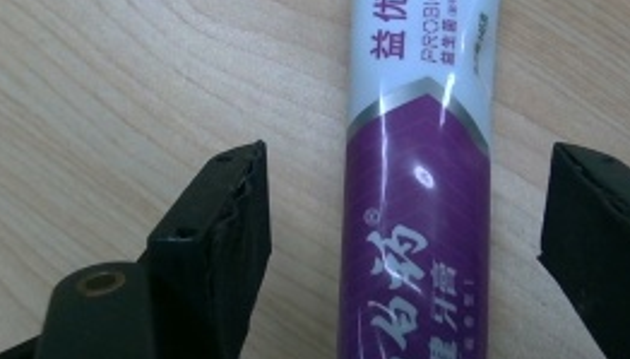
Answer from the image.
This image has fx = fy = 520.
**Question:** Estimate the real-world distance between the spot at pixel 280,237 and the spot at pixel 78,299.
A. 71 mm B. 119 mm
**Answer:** A.

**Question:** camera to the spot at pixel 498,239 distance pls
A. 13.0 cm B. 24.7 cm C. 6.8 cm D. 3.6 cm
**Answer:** A.

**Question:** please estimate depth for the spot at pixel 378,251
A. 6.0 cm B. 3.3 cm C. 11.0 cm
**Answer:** C.

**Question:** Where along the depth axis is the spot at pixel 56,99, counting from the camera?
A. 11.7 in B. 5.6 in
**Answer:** B.

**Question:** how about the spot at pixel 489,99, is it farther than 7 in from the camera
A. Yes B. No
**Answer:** B.

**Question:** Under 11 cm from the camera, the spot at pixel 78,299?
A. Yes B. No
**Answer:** A.

